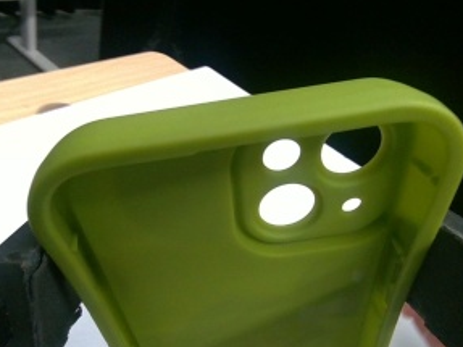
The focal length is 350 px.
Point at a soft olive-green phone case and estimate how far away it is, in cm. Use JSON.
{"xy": [254, 259], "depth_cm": 8.0}
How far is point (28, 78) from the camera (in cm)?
42.0
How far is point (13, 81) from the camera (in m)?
0.406
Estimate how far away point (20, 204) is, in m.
0.266
